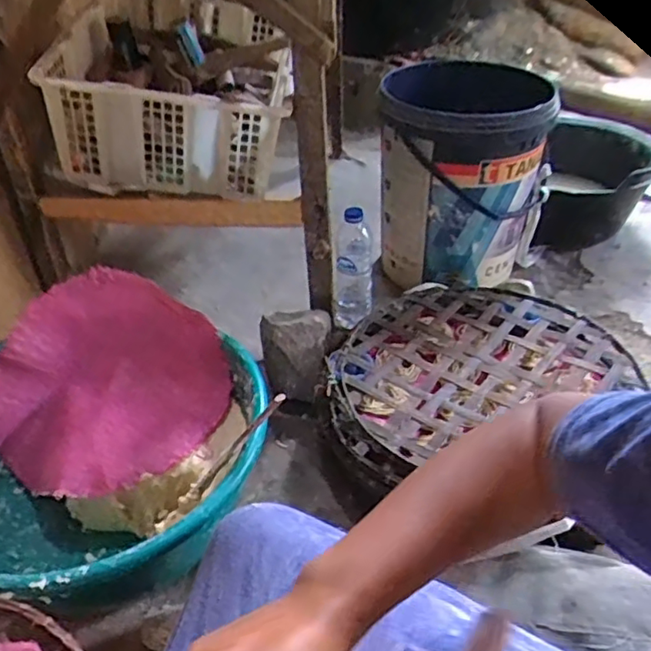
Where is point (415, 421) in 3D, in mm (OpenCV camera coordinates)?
(116, 124, 794)

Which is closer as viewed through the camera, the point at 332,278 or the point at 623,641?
the point at 623,641

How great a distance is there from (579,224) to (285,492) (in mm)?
851

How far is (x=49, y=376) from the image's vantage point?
887 mm

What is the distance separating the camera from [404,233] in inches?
45.95

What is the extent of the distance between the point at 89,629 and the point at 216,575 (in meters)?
0.244

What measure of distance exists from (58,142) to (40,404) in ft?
1.260

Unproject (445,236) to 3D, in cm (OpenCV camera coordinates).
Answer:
(21.4, -15.8, 109.3)

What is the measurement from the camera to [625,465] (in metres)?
0.328

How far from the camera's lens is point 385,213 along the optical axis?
1.186 meters

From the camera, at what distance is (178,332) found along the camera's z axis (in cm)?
88.4

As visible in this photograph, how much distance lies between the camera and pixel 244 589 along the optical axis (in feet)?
1.740

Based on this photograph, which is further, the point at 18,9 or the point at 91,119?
the point at 18,9

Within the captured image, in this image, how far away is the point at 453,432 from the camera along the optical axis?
2.554ft

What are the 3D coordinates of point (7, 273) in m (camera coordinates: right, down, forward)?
(-0.510, -0.083, 0.985)

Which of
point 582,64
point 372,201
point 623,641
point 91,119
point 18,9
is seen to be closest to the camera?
point 623,641

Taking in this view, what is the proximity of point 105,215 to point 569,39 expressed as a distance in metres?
1.963

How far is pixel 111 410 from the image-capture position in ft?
2.761

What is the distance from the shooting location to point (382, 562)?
37.6cm

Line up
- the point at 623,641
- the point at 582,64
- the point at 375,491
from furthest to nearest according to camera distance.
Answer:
the point at 582,64, the point at 375,491, the point at 623,641

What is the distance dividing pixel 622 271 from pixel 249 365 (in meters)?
0.853

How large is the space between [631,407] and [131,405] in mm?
661

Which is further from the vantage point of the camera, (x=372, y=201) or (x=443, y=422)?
(x=372, y=201)
